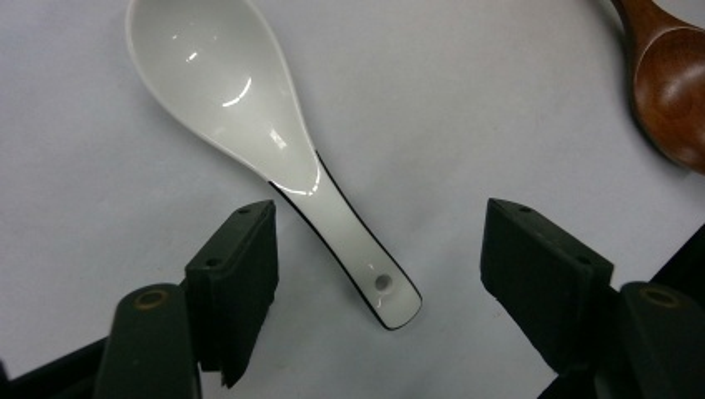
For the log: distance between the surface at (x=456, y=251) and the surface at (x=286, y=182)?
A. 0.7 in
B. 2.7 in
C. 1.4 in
B.

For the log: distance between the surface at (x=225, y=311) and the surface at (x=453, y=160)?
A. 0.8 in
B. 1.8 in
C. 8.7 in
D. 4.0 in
D.

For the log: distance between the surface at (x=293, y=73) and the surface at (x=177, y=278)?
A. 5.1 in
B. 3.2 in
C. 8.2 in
B.

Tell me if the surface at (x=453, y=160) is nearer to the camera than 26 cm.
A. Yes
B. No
A.

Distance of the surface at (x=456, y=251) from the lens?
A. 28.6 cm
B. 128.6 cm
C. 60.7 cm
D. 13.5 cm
D.

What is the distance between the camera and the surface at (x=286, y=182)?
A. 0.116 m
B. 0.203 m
A.

